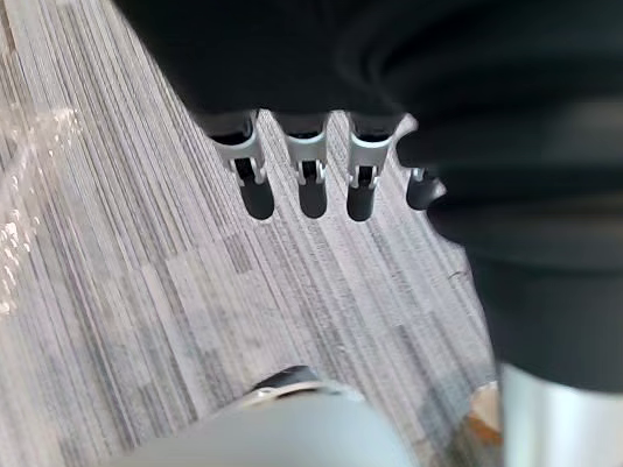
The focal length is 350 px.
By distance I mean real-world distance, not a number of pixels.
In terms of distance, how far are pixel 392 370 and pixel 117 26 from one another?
71.8 centimetres

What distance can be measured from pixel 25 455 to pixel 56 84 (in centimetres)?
51.6

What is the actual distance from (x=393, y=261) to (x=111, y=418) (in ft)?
1.495

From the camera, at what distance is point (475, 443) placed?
0.529 meters

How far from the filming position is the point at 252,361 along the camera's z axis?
505 mm

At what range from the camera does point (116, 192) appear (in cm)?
53.5

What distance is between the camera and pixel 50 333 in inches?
18.65

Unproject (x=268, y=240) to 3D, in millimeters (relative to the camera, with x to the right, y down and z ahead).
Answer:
(-66, 12, 556)

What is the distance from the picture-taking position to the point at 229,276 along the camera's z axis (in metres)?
0.530

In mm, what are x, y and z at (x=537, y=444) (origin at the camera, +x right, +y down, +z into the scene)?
(50, 46, 74)

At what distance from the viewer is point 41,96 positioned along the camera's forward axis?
0.554 m

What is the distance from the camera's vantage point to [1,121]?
1.748ft

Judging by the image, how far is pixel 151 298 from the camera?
50.4cm

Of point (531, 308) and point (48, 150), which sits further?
point (48, 150)

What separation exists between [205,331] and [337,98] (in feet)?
1.590

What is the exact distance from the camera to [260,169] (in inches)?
6.20

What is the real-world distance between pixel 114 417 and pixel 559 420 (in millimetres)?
534

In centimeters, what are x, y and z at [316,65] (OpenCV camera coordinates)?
(0.1, -3.2, 6.8)

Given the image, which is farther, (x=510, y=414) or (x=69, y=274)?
(x=69, y=274)

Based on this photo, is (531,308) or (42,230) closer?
(531,308)

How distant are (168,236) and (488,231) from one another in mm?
532
